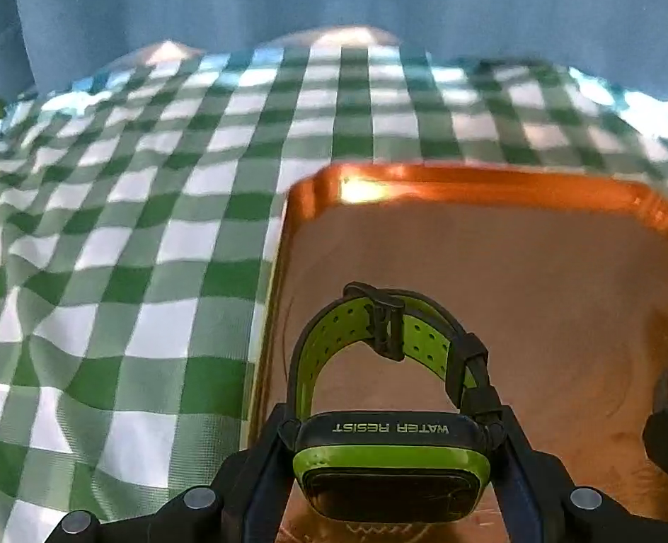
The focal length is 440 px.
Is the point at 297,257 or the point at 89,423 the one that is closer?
the point at 89,423

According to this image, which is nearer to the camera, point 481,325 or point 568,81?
point 481,325

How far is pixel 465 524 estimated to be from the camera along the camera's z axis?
0.430 feet

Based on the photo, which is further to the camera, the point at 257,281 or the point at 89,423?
the point at 257,281

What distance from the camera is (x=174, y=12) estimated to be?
365 millimetres

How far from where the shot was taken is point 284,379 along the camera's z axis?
175mm

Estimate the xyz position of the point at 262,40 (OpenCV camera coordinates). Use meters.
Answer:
(-0.074, -0.223, 0.375)

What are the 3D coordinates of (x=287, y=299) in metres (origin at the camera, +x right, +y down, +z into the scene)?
(-0.022, 0.013, 0.205)

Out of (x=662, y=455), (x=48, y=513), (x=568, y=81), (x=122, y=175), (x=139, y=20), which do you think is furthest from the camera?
(x=139, y=20)

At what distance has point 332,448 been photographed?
80 millimetres

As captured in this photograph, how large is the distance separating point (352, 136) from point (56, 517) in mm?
283

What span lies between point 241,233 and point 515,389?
15.7cm

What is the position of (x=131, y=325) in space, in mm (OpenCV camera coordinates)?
(-98, 24, 192)

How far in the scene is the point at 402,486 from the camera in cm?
7.9

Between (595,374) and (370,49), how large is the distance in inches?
15.25

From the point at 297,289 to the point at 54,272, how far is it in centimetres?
15.1

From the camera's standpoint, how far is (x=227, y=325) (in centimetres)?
18.9

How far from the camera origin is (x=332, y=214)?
9.64 inches

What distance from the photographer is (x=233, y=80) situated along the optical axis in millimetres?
379

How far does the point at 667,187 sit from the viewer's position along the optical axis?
0.258 meters

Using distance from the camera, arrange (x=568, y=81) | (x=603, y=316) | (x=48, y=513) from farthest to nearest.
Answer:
(x=568, y=81), (x=603, y=316), (x=48, y=513)

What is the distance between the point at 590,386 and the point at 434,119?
8.76 inches

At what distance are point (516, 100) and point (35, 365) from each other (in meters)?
0.386
